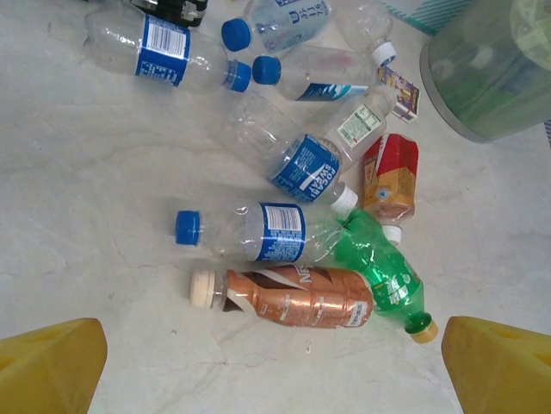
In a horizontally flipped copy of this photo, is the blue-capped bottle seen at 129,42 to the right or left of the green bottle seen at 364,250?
right
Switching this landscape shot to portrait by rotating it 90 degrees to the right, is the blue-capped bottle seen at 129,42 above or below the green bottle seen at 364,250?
above
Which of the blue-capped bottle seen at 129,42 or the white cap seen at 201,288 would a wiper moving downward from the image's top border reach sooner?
the blue-capped bottle
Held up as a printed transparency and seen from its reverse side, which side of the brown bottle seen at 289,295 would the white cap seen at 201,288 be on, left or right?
right
